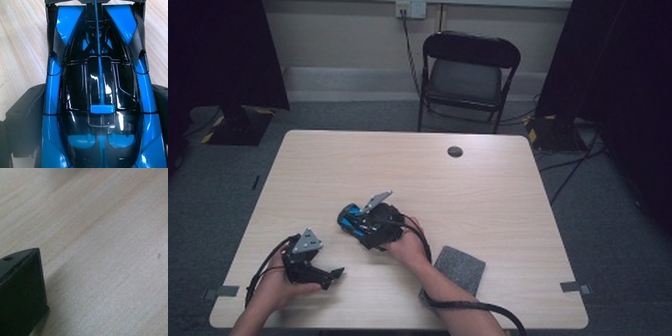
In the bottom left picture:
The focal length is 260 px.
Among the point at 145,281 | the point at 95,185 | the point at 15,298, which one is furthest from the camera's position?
the point at 95,185

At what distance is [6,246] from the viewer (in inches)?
4.72

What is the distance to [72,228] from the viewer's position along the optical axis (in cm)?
11.8

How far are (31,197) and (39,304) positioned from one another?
0.058 metres

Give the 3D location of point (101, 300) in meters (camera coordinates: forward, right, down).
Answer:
(0.101, 0.007, 0.019)

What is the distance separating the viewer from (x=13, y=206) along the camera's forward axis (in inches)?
5.06

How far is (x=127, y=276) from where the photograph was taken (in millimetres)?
103

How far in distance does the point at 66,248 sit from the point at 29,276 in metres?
0.033

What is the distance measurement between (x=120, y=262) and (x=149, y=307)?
0.072 ft

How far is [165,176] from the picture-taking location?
0.120 meters

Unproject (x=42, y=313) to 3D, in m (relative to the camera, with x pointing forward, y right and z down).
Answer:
(0.101, -0.014, 0.022)

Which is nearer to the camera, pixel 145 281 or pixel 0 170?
pixel 145 281

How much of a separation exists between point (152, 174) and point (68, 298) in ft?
0.234

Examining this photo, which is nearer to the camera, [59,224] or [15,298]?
[15,298]

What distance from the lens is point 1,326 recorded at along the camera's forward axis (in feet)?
0.232

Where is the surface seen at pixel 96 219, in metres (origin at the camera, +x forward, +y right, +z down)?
(0.117, 0.006, -0.015)

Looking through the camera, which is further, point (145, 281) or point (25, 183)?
point (25, 183)

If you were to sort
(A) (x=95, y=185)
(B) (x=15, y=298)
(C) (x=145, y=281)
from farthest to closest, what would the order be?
1. (A) (x=95, y=185)
2. (C) (x=145, y=281)
3. (B) (x=15, y=298)

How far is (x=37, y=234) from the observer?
12.0 centimetres

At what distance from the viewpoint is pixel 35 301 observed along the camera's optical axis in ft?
0.285

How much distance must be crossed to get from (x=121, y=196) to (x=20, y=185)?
1.98 inches

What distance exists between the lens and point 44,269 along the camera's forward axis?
112mm
